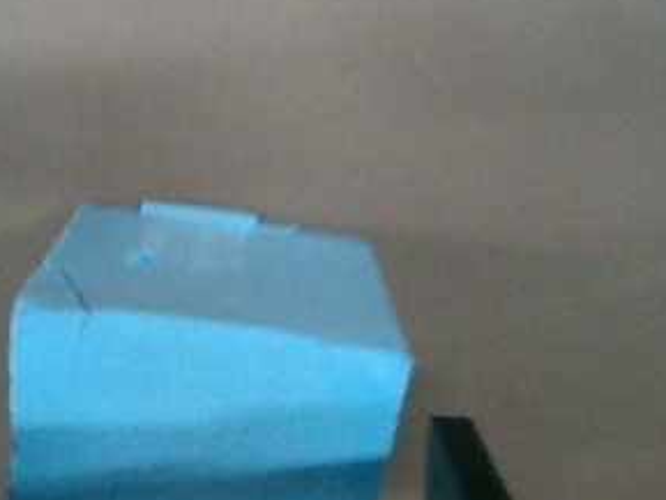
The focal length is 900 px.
When the surface at (651, 466) and the sky-blue block at (199, 478) are compared by camera distance, the farther is the surface at (651, 466).
The estimated distance from the sky-blue block at (199, 478) to the surface at (381, 81) is eight centimetres.
The surface at (54, 466) sits fourteen centimetres from the camera.
The surface at (381, 81) is at a depth of seventeen centimetres.
The camera sees the surface at (498, 316) at a depth of nineteen centimetres.
From the lens, the surface at (226, 475) is about fourteen centimetres away.
The surface at (134, 312) is at a depth of thirteen centimetres.
